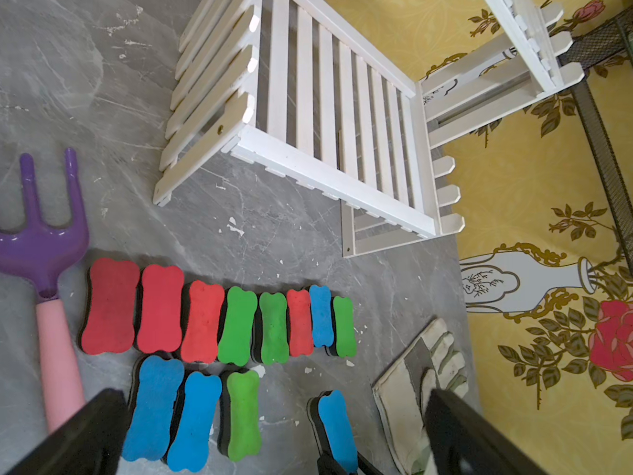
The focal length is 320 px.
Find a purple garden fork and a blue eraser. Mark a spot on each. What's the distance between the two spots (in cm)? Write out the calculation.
Purple garden fork: pixel (32, 253), depth: about 24.7 cm
Blue eraser: pixel (146, 443), depth: about 25.7 cm
Gap in the image plane: about 16.7 cm
Depth gap = 25.7 - 24.7 = 1.0 cm
Distance = sqrt(gap in the image plane^2 + depth gap^2) = sqrt(16.7^2 + 1.0^2) = 16.7 cm
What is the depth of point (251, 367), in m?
0.349
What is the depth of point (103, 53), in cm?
32.9
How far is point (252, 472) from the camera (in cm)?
32.4
